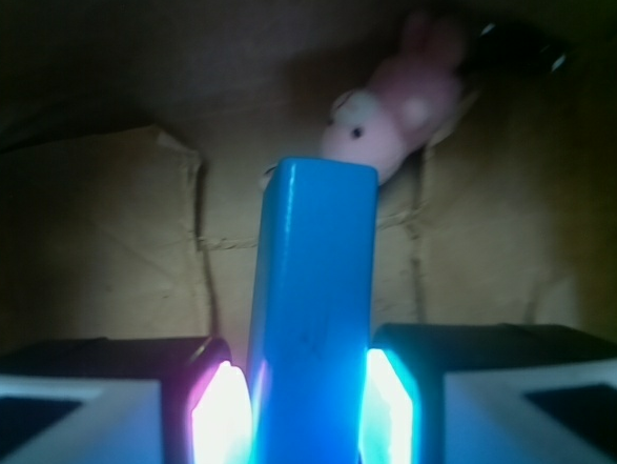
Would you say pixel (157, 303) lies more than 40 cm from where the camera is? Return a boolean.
False
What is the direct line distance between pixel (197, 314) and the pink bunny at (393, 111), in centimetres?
About 13.0 cm
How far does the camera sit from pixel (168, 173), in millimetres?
About 168 mm
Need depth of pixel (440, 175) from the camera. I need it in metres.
About 0.187 m
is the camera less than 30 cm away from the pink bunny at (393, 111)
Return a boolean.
True
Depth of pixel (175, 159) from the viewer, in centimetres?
About 16.8 cm
